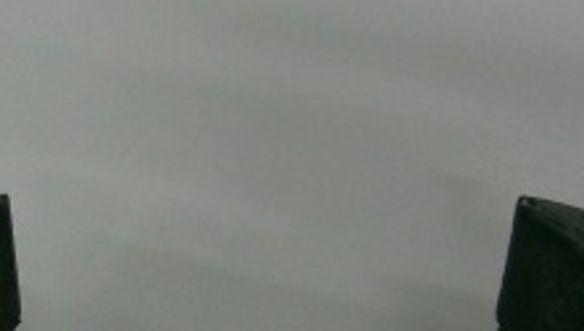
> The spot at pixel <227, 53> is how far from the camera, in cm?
It's roughly 14.4 centimetres from the lens.
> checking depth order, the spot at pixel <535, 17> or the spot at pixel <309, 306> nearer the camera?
Closer: the spot at pixel <309, 306>
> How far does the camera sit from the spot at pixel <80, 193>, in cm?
The camera is 12.2 centimetres from the spot at pixel <80, 193>.
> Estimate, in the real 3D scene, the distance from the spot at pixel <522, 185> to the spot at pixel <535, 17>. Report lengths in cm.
Estimated: 5.1 centimetres.
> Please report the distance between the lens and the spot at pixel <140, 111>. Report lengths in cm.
About 13.3 centimetres from the camera.
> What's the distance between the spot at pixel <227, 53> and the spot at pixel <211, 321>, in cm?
Roughly 6.7 centimetres.
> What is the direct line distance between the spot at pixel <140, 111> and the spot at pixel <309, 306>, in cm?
Around 6.0 centimetres, point to point.
